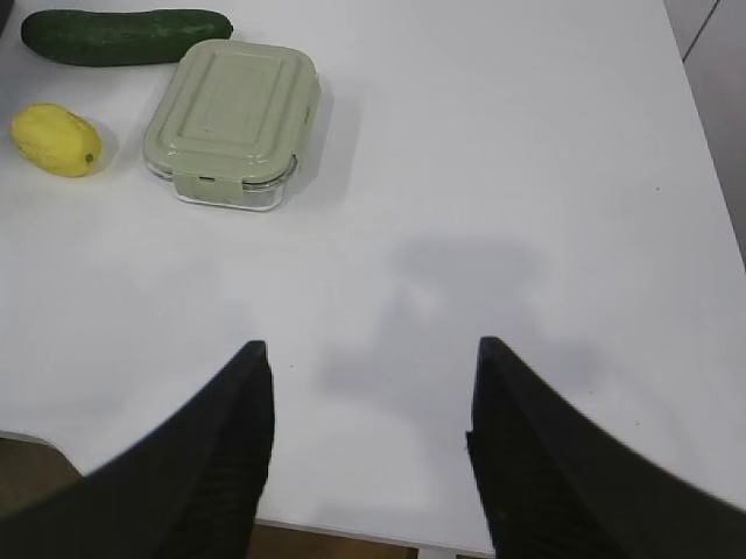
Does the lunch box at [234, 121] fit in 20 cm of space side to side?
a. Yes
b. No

a. Yes

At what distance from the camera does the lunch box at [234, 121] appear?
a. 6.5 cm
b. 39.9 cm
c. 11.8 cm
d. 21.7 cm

b. 39.9 cm

